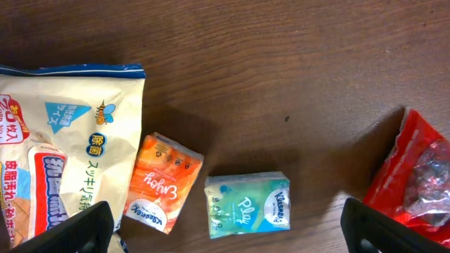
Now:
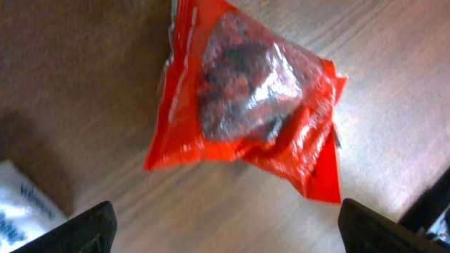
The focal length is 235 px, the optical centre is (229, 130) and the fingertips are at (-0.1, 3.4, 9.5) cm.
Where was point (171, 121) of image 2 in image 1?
[385, 188]
